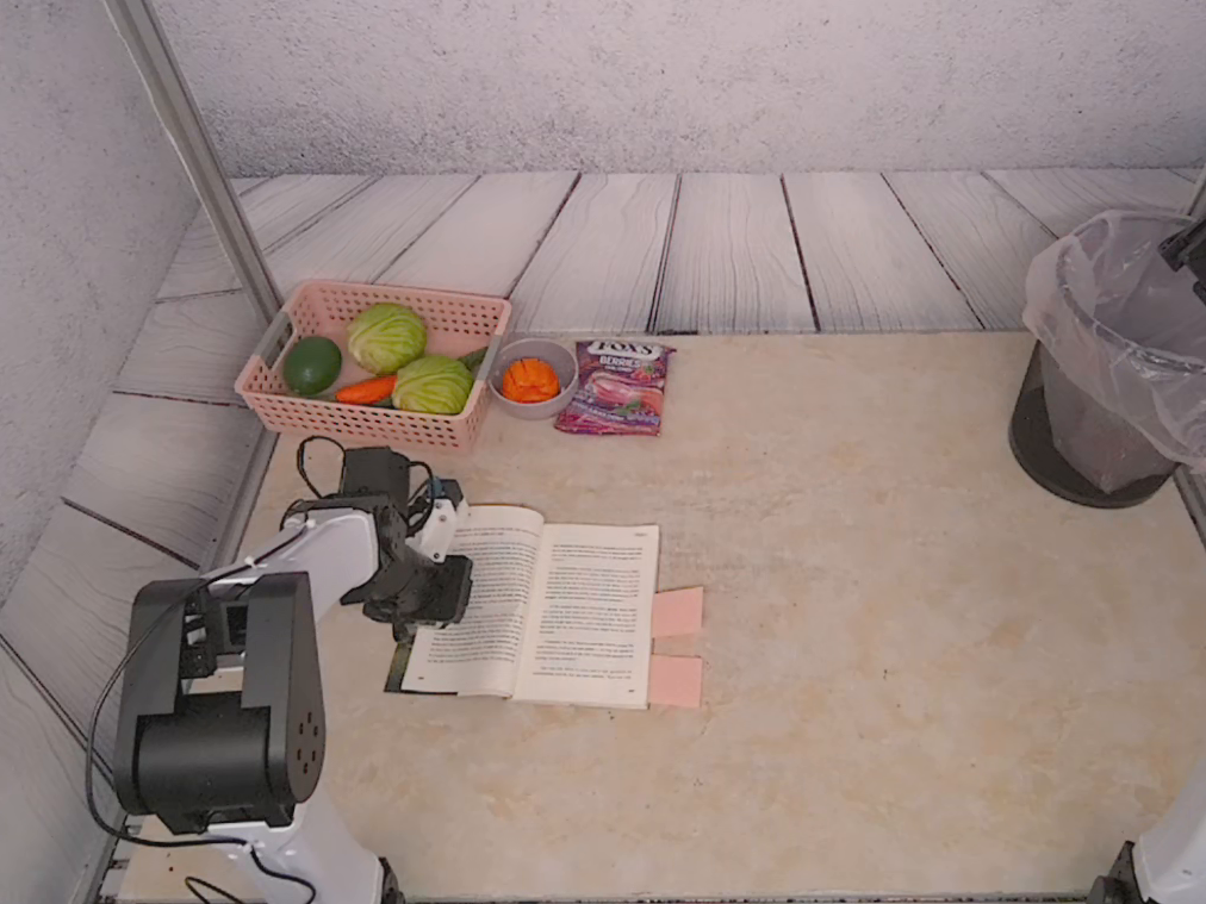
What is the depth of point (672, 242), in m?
1.15
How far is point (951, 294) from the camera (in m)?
1.22
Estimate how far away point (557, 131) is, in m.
1.04
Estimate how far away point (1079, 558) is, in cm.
101.0
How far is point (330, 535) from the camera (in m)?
0.64
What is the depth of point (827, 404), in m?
1.16
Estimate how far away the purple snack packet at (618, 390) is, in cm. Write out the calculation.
Physical size ≈ 12.4 cm
Edge pixels: (570, 380), (665, 399)
Size in pixels = √((665 − 570)² + (399 − 380)²) = 97 px
Focal length ≈ 900 px
Depth = focal length × physical size ÷ size in pixels = 900 × 12.4 ÷ 97 = 115.1 cm
